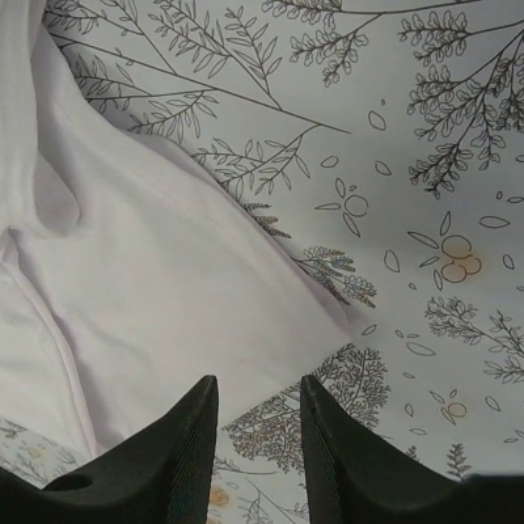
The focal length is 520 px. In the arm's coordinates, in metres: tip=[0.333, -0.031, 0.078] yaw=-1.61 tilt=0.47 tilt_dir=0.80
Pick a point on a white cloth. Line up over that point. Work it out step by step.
White cloth: at (45, 262)
Spot straight below the gripper: (321, 283)
Gap right in the picture ≈ -0.141 m
Gap up in the picture ≈ -0.015 m, after correcting for the viewing angle (in raw pixels, the point is above the landing spot)
Picture right, in the arm's axes = (cos(yaw), sin(yaw)) = (cos(-1.61), sin(-1.61)) = (-0.039, -0.999)
Picture up, in the arm's axes = (-sin(yaw), cos(yaw)) = (0.999, -0.039)
Move = gap right × picture right + gap up × picture up = -0.141 × (-0.039, -0.999) + (-0.015) × (0.999, -0.039) = (-0.009, 0.141) m
Goal = tip + move = (0.333, -0.031) + (-0.009, 0.141) = (0.324, 0.110) m
Distance to move = √((-0.009)² + 0.141²) = 0.141 m
Lined up before moving (within 0.02 m)? 0.141 ≥ 0.02, so no
